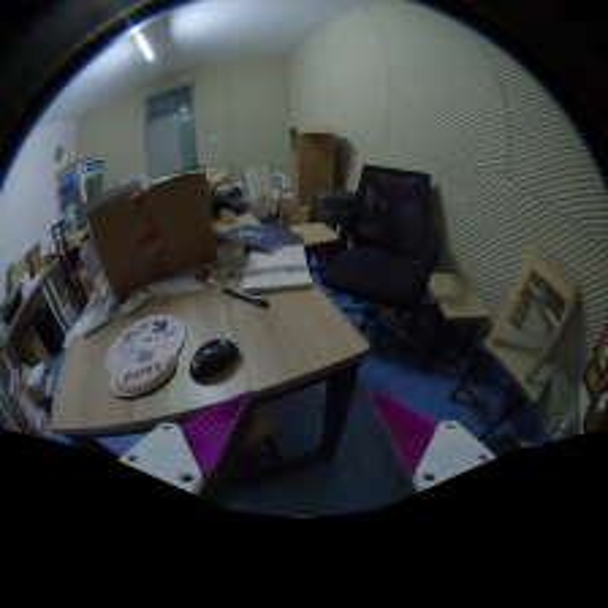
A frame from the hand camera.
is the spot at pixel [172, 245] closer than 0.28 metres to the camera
No
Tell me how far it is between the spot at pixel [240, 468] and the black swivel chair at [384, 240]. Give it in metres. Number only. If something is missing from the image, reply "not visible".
1.485
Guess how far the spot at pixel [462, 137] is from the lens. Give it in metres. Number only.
0.829
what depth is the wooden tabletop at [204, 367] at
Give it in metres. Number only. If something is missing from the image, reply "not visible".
0.381
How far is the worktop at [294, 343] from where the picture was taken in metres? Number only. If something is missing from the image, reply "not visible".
0.450
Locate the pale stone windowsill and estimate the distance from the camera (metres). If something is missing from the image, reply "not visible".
not visible
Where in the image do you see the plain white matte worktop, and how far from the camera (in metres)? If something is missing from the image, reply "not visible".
not visible
